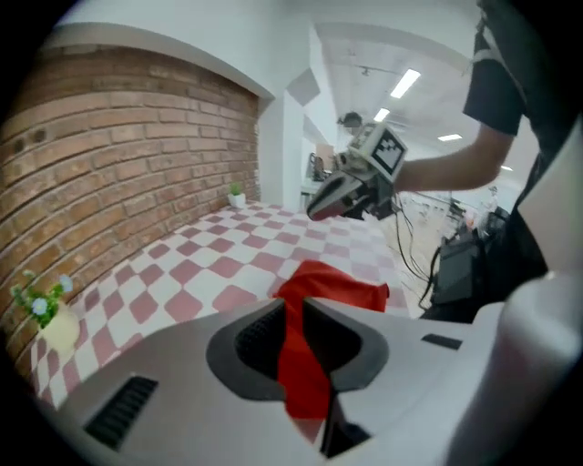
camera range to the point at <332, 211>: 8.6 inches
the point at <219, 113> vs the point at <404, 177> closest: The point at <404, 177>
spatial distance the point at <219, 113> to the point at <308, 179>: 54.0 inches
the point at <190, 153> or the point at <308, 179> farther away: The point at <308, 179>
nearer item, the point at <293, 113> vs the point at <410, 207>: The point at <293, 113>
true distance the point at <332, 211> to the point at <410, 207>: 191.4 inches
